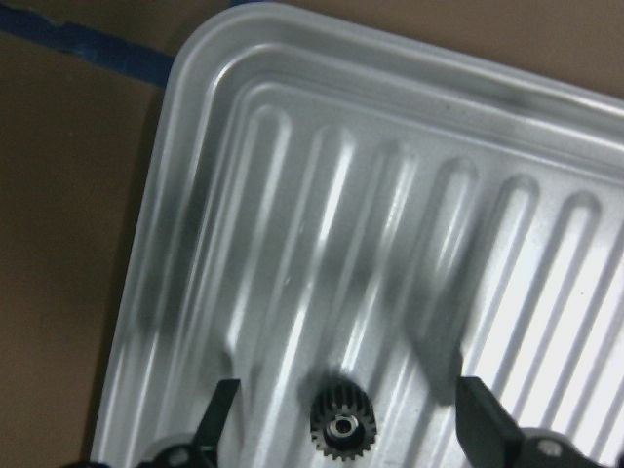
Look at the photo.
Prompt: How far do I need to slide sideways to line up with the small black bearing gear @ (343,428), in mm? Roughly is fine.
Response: 2mm left.

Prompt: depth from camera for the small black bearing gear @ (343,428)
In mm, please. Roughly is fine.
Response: 149mm.

